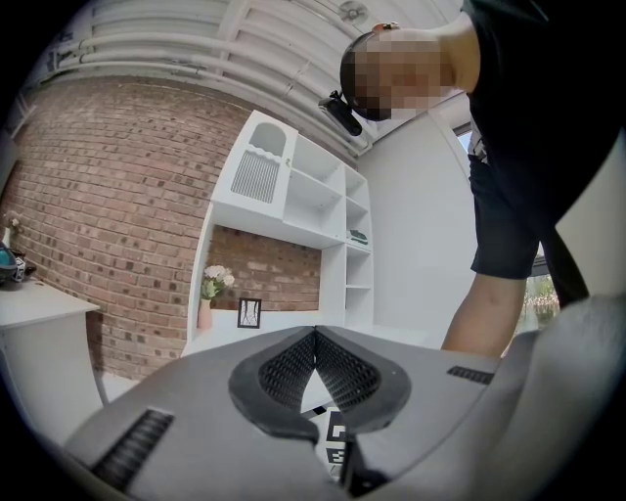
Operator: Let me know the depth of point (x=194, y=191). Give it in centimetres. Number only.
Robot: 71.6
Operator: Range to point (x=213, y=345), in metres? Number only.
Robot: 0.403
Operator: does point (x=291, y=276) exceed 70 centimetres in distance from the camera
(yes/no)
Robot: yes
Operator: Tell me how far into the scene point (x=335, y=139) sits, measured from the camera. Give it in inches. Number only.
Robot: 58.9
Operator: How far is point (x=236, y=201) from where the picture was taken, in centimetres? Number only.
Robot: 54.7
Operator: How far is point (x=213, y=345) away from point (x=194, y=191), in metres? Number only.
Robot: 0.862
